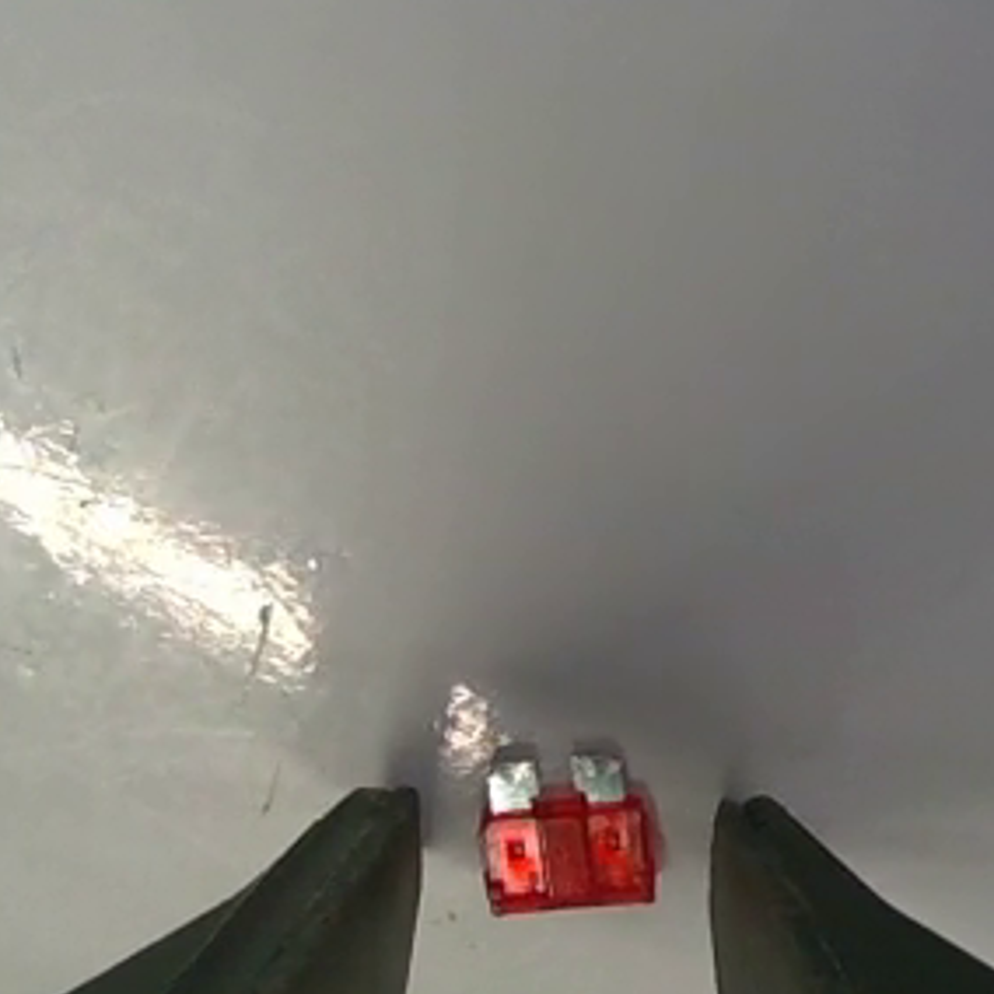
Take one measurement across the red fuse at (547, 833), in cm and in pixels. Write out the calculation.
True size ≈ 1.8 cm
Edges: (481, 833), (649, 833)
Size in the image = 649 - 481 = 168 px
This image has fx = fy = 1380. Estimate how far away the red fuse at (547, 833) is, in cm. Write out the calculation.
Distance from the camera = focal length · true size / size in the image = 1380 · 1.8 / 168 = 14.8 cm
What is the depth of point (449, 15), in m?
0.111
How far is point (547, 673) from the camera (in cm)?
14.2
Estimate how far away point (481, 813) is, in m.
0.151
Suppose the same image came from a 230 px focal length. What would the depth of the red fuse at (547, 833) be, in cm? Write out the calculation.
Distance from the camera = focal length · true size / size in the image = 230 · 1.8 / 168 = 2.5 cm
